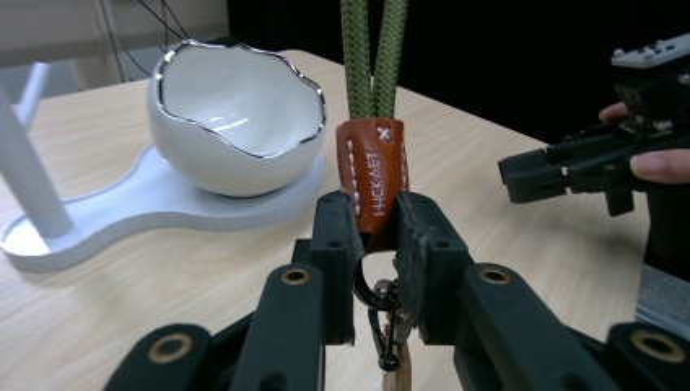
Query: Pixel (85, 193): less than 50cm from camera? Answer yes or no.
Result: yes
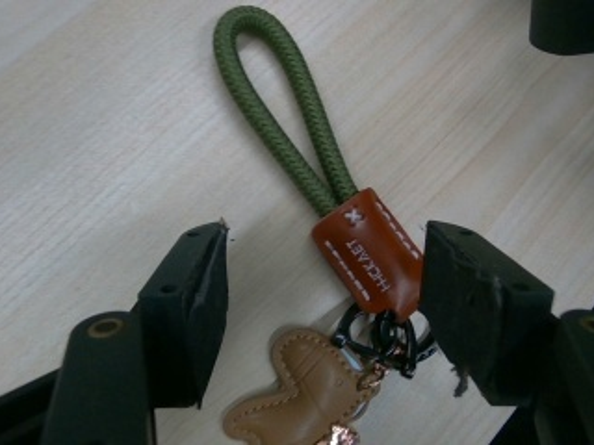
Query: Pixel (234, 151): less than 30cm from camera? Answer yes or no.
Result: yes
